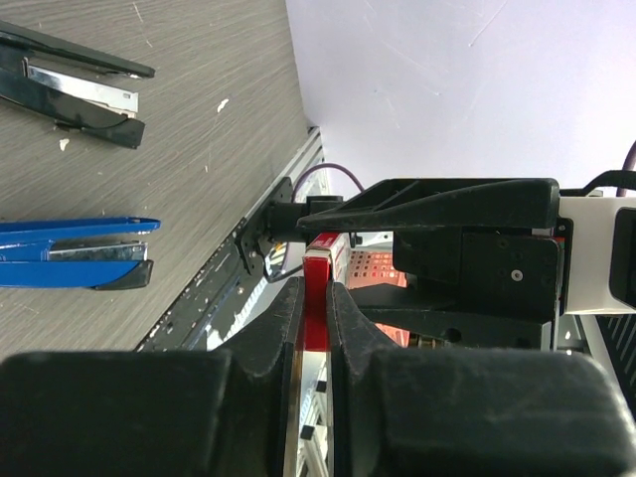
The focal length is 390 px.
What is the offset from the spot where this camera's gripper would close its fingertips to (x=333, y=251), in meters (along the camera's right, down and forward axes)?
(0.008, -0.012, 0.011)

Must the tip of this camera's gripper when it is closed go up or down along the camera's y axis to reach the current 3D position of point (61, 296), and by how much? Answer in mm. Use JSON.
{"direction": "down", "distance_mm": 27}

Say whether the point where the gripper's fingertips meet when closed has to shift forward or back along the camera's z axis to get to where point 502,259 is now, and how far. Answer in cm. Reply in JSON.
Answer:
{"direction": "forward", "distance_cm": 5.2}

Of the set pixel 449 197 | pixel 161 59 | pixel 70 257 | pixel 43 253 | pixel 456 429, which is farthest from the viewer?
pixel 161 59

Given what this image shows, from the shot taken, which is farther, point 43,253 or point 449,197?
point 43,253

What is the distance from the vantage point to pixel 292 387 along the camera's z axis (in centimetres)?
8.5

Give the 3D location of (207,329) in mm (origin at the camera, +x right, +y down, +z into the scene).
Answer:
(-137, 111, 481)

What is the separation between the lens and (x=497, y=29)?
65.3cm

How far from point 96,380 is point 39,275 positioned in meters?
0.28

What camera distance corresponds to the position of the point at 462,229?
21.7 cm

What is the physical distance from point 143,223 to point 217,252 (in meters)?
0.17

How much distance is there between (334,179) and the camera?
2.976 ft

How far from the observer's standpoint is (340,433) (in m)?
0.07

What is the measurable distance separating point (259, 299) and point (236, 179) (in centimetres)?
19.4

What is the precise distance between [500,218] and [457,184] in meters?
0.04

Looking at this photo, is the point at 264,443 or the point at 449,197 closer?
the point at 264,443

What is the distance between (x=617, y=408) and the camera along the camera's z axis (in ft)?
0.10

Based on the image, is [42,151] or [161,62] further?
[161,62]

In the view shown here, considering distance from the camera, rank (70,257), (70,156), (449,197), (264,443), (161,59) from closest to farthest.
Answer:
(264,443) < (449,197) < (70,257) < (70,156) < (161,59)

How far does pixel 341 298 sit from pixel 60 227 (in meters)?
0.24

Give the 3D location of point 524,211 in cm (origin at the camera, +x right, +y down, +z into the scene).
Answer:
(9.4, -1.3, 17.8)

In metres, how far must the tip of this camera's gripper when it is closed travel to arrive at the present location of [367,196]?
0.10

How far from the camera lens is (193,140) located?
44.5cm

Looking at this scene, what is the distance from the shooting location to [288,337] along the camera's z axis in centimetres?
8.8

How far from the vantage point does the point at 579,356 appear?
0.112 ft

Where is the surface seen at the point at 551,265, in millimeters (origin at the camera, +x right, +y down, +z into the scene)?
(111, 12, 184)

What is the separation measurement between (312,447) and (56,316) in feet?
2.17
